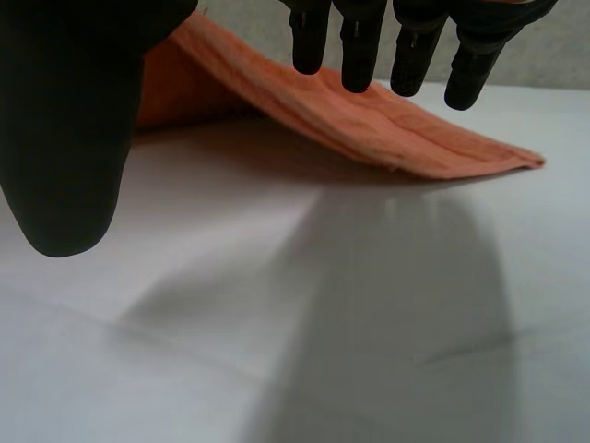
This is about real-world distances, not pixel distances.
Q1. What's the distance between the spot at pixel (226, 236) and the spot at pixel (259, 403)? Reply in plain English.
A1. Roughly 3.3 inches.

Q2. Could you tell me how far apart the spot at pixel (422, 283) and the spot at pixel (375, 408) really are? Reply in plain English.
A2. That's roughly 2.3 inches.

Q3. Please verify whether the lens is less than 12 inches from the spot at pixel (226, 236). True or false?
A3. true

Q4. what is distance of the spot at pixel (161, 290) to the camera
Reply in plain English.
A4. The camera is 5.5 inches from the spot at pixel (161, 290).

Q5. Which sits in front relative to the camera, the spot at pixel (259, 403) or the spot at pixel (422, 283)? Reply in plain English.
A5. Pretty sure it's the spot at pixel (259, 403).

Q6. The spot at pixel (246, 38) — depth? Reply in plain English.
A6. It's roughly 24.2 inches from the lens.

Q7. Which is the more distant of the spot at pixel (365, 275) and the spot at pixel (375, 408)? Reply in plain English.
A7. I think the spot at pixel (365, 275).

